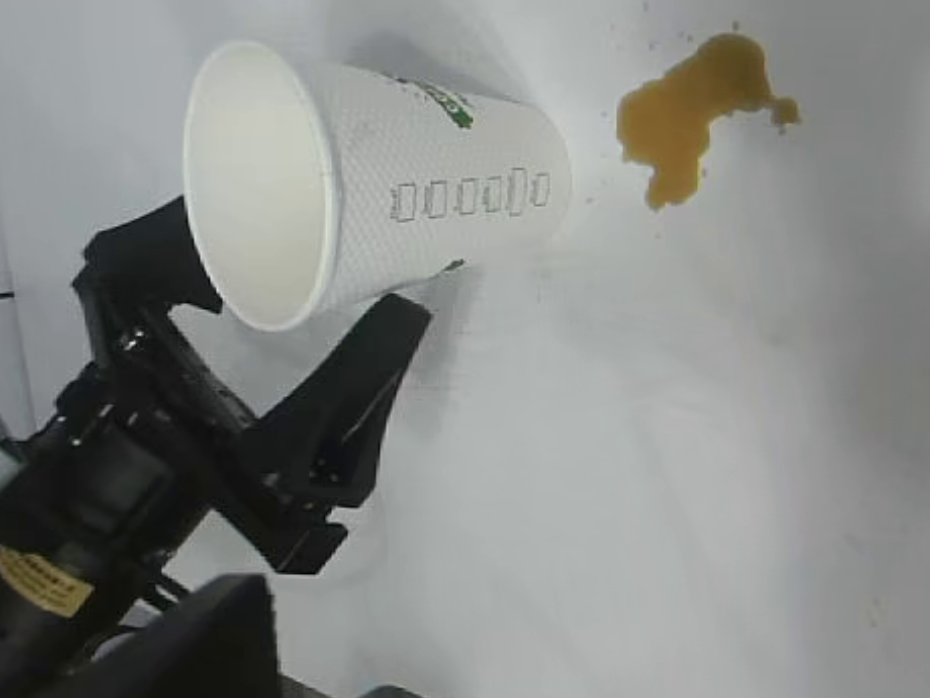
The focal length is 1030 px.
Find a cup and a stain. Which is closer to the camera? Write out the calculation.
Cup: at (342, 183), depth ≈ 29.3 cm
Stain: at (666, 116), depth ≈ 35.4 cm
Comparison: 29.3 < 35.4
Answer: cup
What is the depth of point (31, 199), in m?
0.693
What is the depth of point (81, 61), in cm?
61.8
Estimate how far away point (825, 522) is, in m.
0.338
